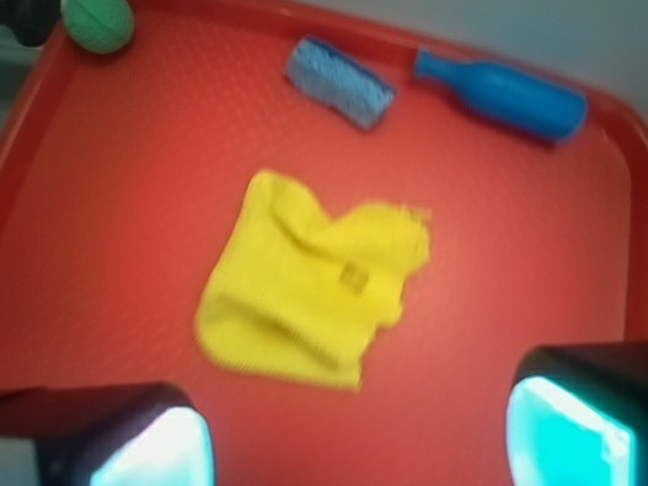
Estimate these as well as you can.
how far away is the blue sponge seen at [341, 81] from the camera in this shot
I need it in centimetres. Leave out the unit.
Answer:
25.5
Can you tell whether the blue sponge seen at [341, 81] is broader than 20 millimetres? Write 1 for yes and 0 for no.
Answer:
1
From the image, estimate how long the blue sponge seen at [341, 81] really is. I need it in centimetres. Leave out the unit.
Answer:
7.0
